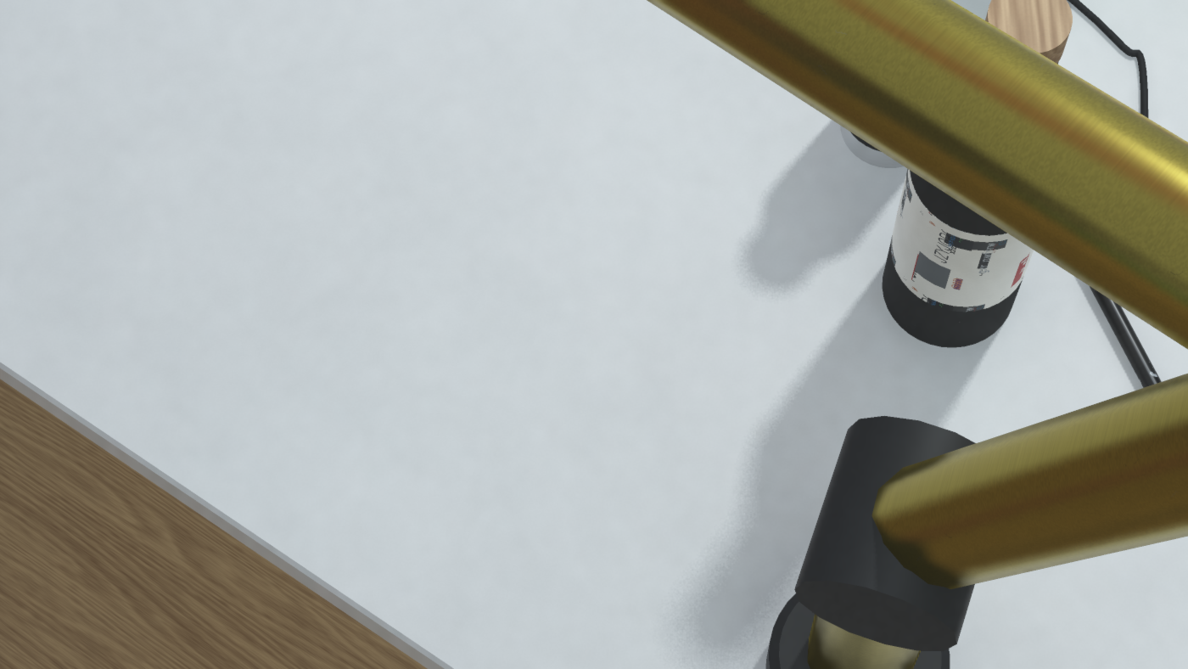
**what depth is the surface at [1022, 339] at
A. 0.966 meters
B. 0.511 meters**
A

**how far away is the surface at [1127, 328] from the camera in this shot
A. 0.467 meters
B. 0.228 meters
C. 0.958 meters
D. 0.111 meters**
C

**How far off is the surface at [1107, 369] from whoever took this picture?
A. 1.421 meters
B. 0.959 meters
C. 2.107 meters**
B

